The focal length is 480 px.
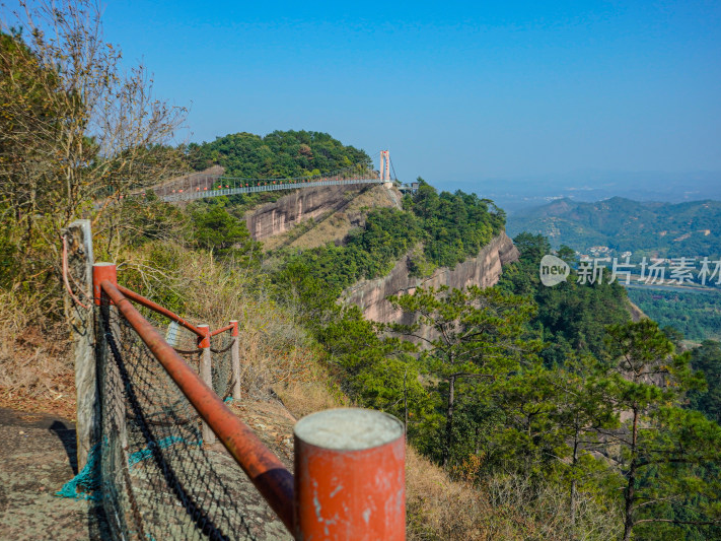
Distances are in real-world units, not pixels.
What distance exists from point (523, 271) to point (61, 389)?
62.7 metres

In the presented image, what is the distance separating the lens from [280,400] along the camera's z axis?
6771mm

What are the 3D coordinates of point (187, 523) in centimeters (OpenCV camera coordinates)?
(-84, 123, 235)

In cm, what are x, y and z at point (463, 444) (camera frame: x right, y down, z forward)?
(349, 585, 1634)

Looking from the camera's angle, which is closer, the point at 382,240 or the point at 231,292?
the point at 231,292

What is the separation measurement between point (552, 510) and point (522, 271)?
2216 inches

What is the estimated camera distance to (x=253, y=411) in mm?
5434

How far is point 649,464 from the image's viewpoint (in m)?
10.4

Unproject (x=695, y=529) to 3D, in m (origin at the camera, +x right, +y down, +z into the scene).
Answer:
(13.36, 10.31, 19.35)

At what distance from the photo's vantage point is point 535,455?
532 inches

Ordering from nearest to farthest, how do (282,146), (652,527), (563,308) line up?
(652,527) → (563,308) → (282,146)

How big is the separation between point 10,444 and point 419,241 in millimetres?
49445

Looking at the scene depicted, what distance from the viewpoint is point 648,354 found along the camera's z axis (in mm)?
10597

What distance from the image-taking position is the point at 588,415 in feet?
39.2

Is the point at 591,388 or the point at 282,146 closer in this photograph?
the point at 591,388

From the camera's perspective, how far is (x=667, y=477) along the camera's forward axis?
399 inches

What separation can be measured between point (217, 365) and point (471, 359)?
44.6ft

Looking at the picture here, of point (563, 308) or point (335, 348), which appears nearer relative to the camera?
point (335, 348)

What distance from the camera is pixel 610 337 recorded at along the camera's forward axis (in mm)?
11667

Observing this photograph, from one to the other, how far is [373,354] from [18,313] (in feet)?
43.1

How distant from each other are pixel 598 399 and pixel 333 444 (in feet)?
41.6

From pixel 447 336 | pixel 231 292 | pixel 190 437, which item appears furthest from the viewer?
pixel 447 336

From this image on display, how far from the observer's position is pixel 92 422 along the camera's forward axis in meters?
2.64
